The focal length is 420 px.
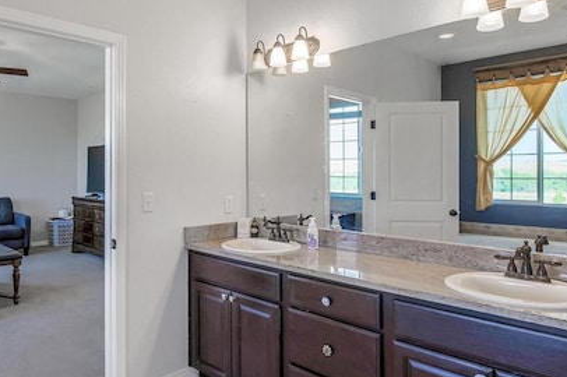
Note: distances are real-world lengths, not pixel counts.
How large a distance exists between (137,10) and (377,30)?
1356 millimetres

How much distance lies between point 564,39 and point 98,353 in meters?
3.23

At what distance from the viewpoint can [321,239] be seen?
265 centimetres

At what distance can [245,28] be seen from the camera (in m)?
2.98

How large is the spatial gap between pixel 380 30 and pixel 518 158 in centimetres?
96

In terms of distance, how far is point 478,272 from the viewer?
6.54 feet

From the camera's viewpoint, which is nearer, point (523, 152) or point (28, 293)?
point (523, 152)

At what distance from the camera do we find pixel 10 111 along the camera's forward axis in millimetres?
6377

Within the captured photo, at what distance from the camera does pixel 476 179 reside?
7.17ft

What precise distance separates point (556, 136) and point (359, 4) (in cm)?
120

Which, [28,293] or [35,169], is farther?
[35,169]

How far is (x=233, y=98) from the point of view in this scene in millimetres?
2897

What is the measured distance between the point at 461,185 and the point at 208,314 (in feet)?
5.04

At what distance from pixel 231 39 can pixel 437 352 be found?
2.23m

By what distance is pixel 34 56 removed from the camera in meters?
4.57

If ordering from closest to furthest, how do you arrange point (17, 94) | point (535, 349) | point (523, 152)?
point (535, 349), point (523, 152), point (17, 94)

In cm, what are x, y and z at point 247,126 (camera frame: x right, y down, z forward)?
(-26, -44, 298)

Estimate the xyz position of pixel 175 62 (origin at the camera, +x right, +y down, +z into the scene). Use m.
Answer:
(-0.67, -0.78, 2.52)

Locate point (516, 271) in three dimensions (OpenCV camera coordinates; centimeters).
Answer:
(94, 34, 192)

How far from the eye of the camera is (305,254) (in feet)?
7.61

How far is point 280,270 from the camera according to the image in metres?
2.11

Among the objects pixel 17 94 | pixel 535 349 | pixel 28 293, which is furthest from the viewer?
pixel 17 94

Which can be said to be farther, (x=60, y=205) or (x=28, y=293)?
(x=60, y=205)
